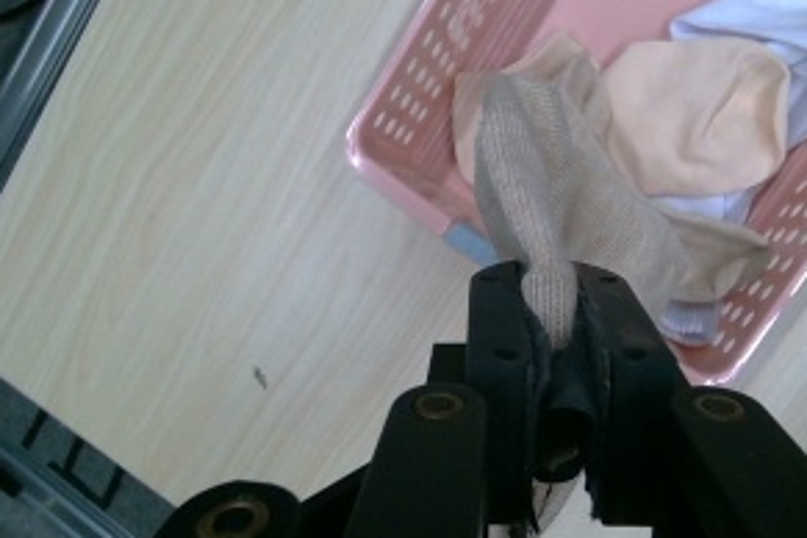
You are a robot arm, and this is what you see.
- the beige cloth at pixel (x=697, y=92) width (real): 3in
- distance camera to the beige cloth at pixel (x=697, y=92): 12in
